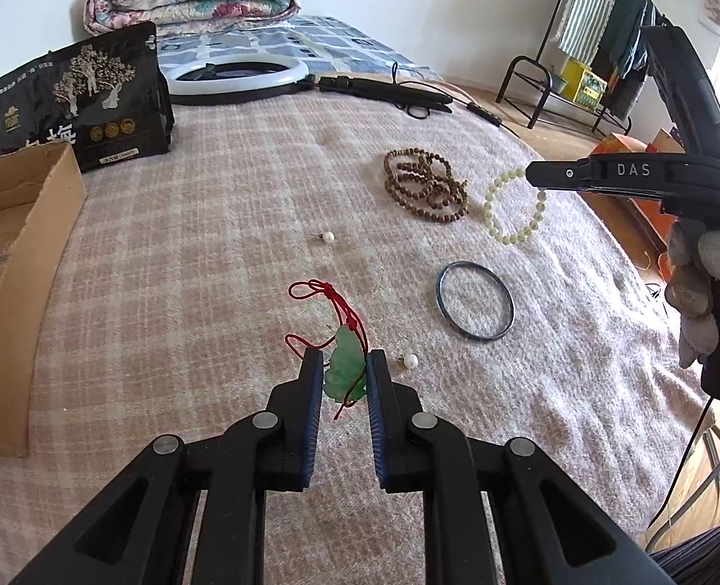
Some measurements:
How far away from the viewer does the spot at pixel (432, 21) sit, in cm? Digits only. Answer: 129.9
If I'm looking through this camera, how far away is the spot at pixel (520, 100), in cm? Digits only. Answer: 178.9
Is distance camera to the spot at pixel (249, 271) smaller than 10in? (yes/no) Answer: Yes
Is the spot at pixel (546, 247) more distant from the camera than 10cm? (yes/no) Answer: Yes
